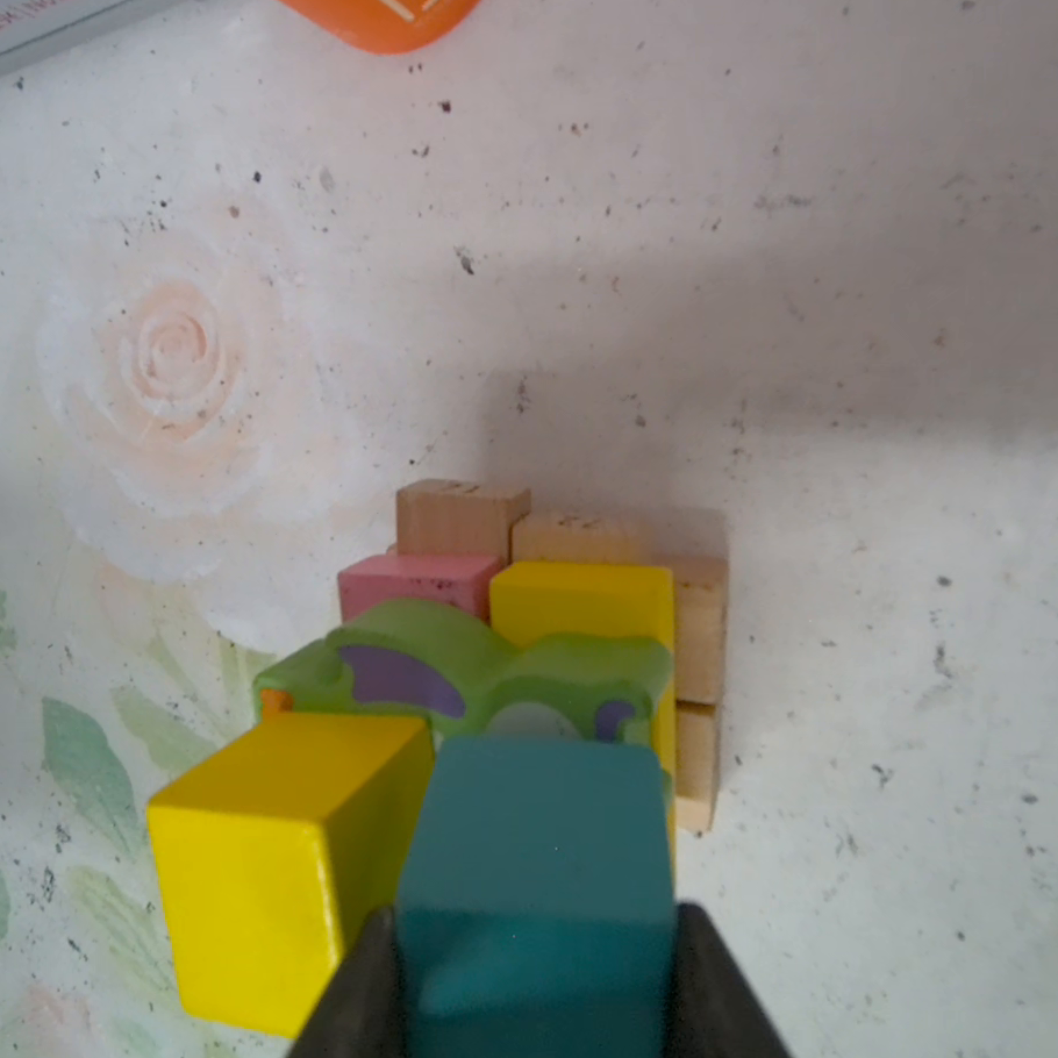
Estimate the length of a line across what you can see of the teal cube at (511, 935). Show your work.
Actual size ≈ 2.9 cm
Edge pixels: (398, 927), (672, 947)
Size in pixels = √((672 - 398)² + (947 - 927)²) = 275 px
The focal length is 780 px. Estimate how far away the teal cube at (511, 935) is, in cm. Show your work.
Distance from the camera = focal length × actual size / size in pixels = 780 × 2.9 / 275 = 8.2 cm
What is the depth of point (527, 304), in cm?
17.1
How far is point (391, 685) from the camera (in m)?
0.12
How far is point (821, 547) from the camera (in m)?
0.16
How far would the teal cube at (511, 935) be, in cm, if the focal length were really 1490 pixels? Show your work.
Distance from the camera = focal length × actual size / size in pixels = 1490 × 2.9 / 275 = 15.7 cm
